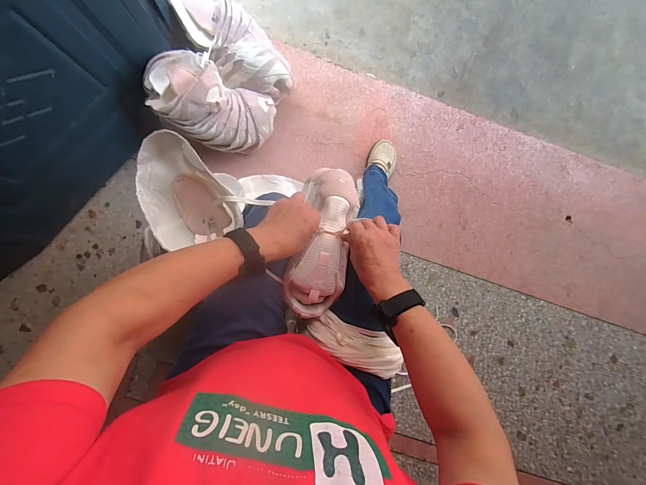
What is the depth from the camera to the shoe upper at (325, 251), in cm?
51.6
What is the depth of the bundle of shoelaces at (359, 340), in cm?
48.7
